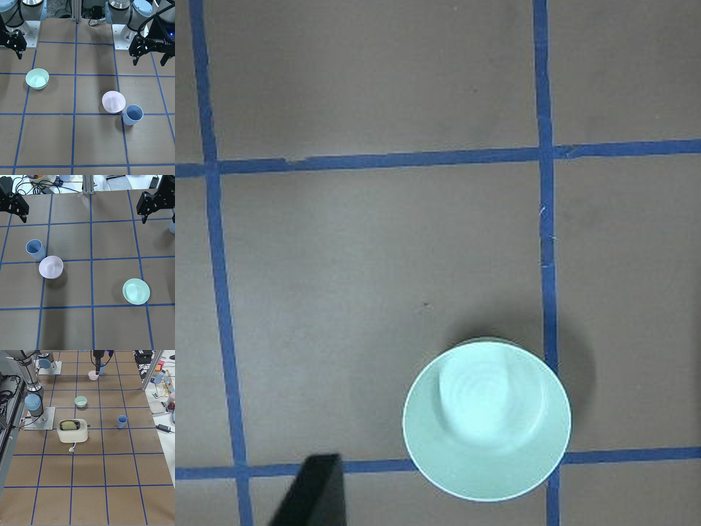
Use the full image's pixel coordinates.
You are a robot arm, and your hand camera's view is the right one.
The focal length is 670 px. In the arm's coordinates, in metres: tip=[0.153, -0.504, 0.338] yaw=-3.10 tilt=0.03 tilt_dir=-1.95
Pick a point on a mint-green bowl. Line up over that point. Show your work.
Mint-green bowl: at (485, 419)
Spot straight below the gripper: (509, 266)
Error right in the image ~ -0.022 m
Error up in the image ~ -0.120 m
Image right, in the arm's axes = (cos(yaw), sin(yaw)) = (cos(-3.10), sin(-3.10)) = (-0.999, -0.042)
Image up, in the arm's axes = (-sin(yaw), cos(yaw)) = (0.042, -0.999)
Move = error right * image right + error up * image up = -0.022 * (-0.999, -0.042) + (-0.120) * (0.042, -0.999) = (0.017, 0.121) m
Goal = tip + move = (0.153, -0.504) + (0.017, 0.121) = (0.170, -0.383) m
Distance to move = sqrt(0.017**2 + 0.121**2) = 0.122 m
Lined up before moving (within 0.02 m)? 0.122 >= 0.02, so no
